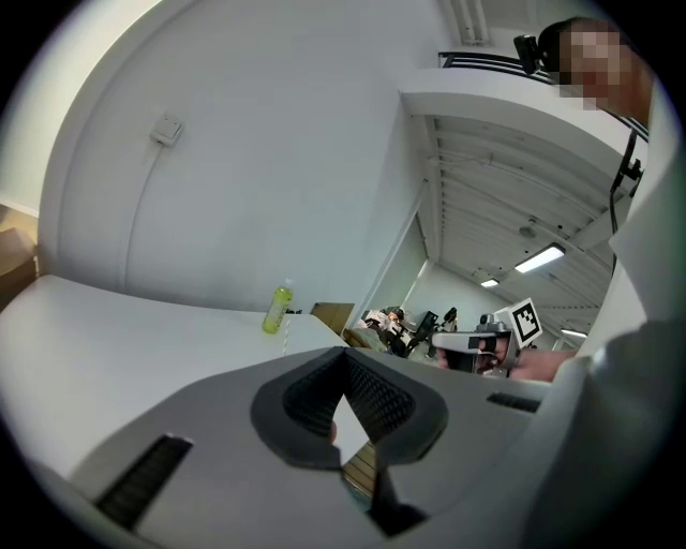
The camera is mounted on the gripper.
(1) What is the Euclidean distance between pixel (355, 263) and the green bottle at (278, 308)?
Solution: Approximately 85.3cm.
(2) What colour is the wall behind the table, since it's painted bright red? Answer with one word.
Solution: White
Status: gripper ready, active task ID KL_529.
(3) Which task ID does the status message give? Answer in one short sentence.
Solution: The active task ID is KL_529.
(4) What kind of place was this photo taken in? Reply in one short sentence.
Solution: It is an indoor room with white walls and ceiling lights.
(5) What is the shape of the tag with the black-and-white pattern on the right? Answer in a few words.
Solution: Roughly square.
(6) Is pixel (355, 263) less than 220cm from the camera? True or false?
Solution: True.
